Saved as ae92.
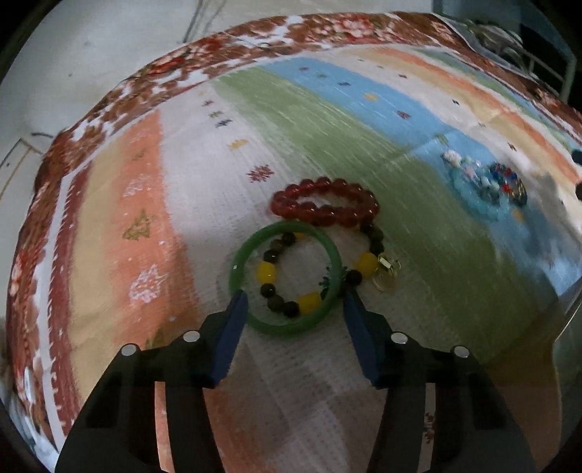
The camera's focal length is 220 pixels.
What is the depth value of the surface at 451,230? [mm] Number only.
142
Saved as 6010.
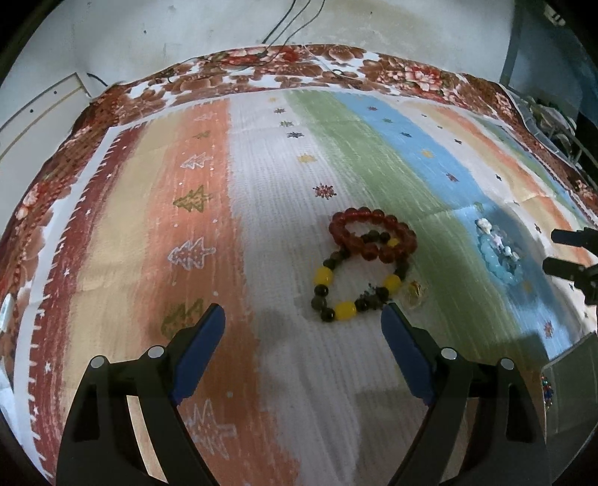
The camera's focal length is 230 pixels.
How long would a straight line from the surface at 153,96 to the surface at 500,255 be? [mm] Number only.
826
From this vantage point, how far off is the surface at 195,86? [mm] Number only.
466
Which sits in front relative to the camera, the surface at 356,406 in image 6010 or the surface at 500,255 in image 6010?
surface at 356,406 in image 6010
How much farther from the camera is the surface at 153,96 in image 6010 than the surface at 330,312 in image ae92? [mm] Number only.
320
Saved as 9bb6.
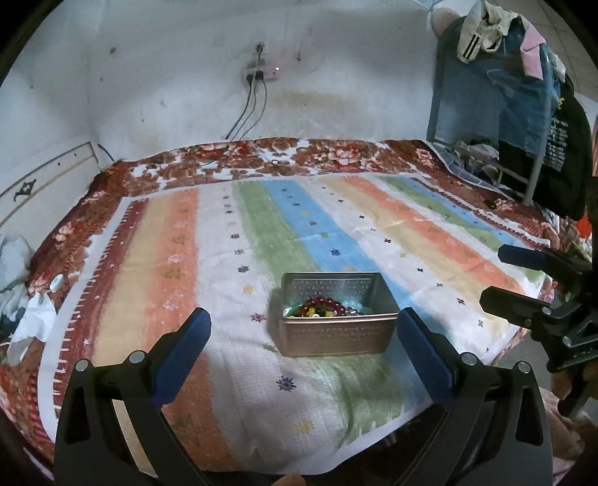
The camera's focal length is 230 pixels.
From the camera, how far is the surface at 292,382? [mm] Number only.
239
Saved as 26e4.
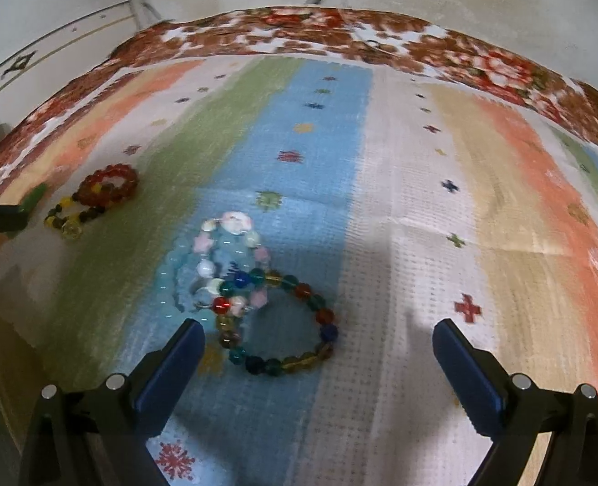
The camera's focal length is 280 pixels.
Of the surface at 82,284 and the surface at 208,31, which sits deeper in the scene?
surface at 208,31
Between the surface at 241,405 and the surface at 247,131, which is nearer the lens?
surface at 241,405
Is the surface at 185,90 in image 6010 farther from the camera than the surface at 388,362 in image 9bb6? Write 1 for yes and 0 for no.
1
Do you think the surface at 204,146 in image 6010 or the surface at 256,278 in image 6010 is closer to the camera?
surface at 256,278 in image 6010
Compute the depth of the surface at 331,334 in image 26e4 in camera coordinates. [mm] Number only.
139
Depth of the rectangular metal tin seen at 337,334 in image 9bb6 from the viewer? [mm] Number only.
251
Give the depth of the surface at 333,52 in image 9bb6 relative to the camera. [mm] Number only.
927
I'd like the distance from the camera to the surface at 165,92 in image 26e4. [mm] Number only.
378
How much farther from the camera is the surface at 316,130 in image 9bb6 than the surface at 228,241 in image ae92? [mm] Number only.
1019
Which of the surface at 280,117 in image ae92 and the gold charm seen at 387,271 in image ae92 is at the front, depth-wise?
gold charm seen at 387,271 in image ae92
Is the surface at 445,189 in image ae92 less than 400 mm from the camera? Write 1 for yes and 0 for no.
1
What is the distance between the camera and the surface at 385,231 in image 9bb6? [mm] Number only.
562
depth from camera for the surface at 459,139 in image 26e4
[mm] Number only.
276
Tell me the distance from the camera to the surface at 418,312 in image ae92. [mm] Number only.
118
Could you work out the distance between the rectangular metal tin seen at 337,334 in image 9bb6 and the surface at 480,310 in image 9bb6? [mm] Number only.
296
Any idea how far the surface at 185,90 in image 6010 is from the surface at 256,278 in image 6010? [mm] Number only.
603
